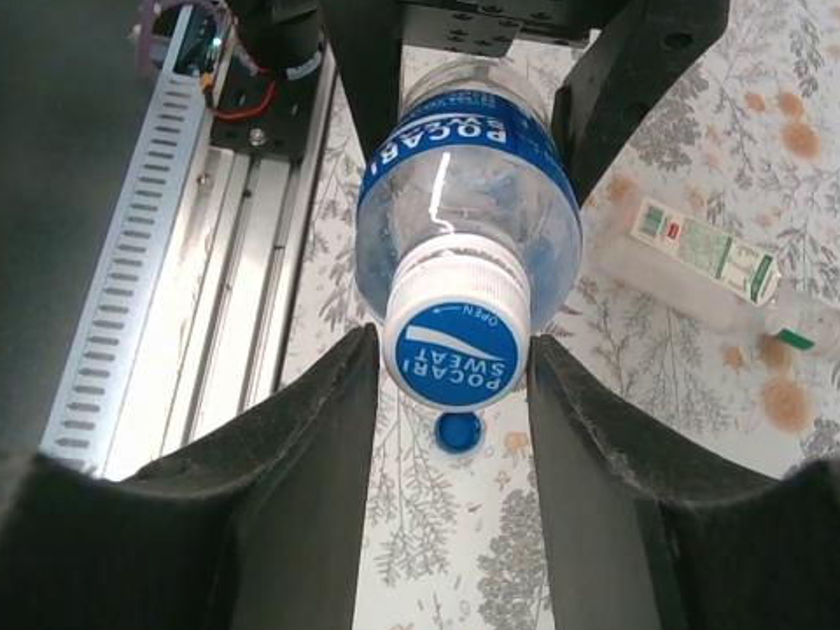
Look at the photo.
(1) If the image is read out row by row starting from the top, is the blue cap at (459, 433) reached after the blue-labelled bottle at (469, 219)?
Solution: yes
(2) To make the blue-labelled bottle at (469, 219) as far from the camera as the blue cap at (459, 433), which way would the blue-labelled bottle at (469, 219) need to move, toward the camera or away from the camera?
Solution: away from the camera
